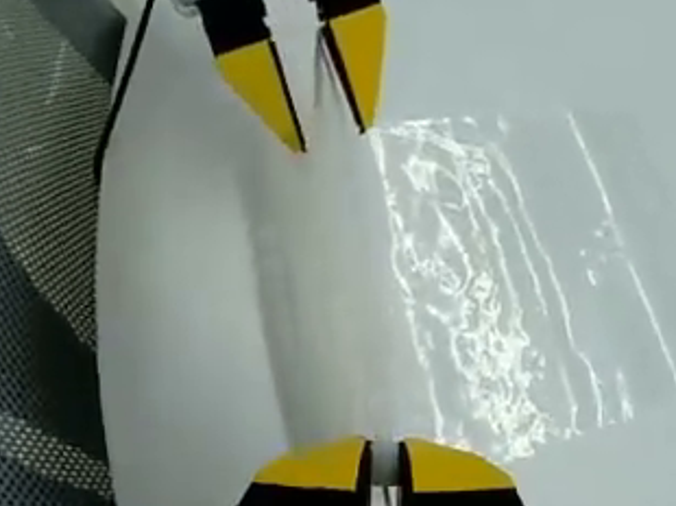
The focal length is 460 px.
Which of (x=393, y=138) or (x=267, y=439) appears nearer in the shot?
(x=267, y=439)

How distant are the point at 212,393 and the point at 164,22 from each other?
239 millimetres

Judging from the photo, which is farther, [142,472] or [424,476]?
[142,472]

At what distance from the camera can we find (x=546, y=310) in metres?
0.186

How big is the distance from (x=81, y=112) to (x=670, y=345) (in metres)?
0.348

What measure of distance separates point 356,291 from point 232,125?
108 mm

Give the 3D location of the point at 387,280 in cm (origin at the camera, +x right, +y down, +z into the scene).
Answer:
(2.0, 1.1, 19.1)

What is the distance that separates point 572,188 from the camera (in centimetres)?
21.7

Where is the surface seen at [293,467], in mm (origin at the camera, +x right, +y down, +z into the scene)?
(-10, 44, 88)

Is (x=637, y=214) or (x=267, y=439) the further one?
(x=637, y=214)

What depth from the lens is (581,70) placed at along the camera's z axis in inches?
10.43

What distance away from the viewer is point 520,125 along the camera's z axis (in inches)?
9.28

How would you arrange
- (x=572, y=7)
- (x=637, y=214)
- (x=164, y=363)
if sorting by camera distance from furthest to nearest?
(x=572, y=7) > (x=637, y=214) > (x=164, y=363)

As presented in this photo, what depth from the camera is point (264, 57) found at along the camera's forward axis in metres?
0.152

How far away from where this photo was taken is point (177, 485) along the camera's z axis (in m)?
0.149

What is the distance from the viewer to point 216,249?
19.3 centimetres

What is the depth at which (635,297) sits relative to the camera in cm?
19.0

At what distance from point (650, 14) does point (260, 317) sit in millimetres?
440

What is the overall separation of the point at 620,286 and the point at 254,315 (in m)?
0.169

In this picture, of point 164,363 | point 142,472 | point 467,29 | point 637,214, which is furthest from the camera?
point 467,29

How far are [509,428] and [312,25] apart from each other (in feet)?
0.830

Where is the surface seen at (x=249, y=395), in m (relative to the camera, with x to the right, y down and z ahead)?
(-0.034, 0.054, 0.166)

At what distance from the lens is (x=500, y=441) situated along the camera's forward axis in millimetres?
161
